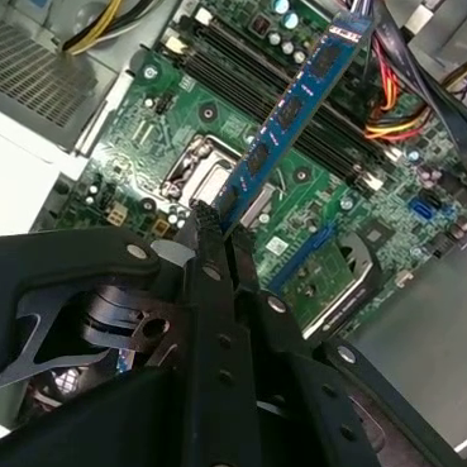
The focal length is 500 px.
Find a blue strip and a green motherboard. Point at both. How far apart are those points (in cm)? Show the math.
Blue strip: at (344, 37), depth ≈ 14.3 cm
Green motherboard: at (386, 208), depth ≈ 34.3 cm
Difference in the image plane ≈ 9.8 cm
Depth difference = 34.3 − 14.3 = 20.0 cm
Total distance = √(difference in the image plane² + depth difference²) = √(9.8² + 20.0²) = 22.3 cm
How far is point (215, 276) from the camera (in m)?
0.125
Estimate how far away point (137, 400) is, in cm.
8.0
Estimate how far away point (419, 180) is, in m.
0.329
